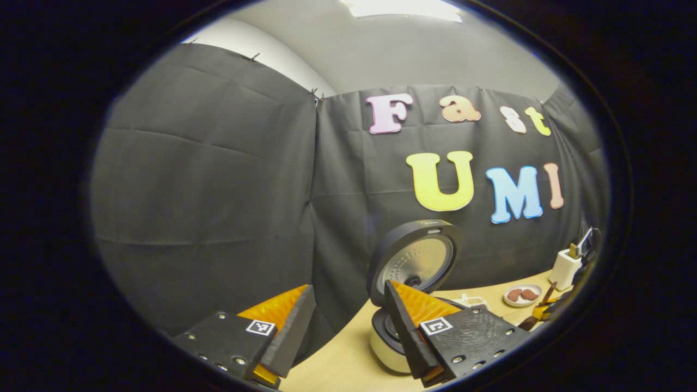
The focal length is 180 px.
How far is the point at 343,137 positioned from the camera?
40.62 inches

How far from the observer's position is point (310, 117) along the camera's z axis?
1.098 m

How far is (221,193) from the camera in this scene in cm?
53.5

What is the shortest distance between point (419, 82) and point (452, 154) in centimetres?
221.1

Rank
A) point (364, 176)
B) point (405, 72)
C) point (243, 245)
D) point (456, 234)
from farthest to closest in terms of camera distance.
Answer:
point (405, 72)
point (364, 176)
point (243, 245)
point (456, 234)

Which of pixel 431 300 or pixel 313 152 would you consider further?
pixel 313 152

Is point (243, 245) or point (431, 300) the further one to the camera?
point (243, 245)

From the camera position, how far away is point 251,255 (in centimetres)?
60.6

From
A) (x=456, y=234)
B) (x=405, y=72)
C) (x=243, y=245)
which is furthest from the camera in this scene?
(x=405, y=72)

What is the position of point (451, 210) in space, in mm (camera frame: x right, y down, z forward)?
(489, 73, 723)

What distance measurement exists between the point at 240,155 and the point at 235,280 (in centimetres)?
58.7

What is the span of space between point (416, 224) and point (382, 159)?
2.108ft

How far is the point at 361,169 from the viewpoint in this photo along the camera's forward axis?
938mm

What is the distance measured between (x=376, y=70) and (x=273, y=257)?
290.7 cm

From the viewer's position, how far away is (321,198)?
96.5cm

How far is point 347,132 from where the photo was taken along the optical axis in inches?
40.62

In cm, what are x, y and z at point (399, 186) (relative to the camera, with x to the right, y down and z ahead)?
(25.3, -6.0, 84.3)

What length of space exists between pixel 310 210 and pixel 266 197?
0.298 meters

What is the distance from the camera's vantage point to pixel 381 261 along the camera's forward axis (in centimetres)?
31.3

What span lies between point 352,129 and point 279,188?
609 mm

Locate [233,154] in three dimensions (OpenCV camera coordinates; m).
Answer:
(-0.482, -0.203, 0.595)

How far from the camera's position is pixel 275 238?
2.411 ft

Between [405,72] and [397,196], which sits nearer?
[397,196]
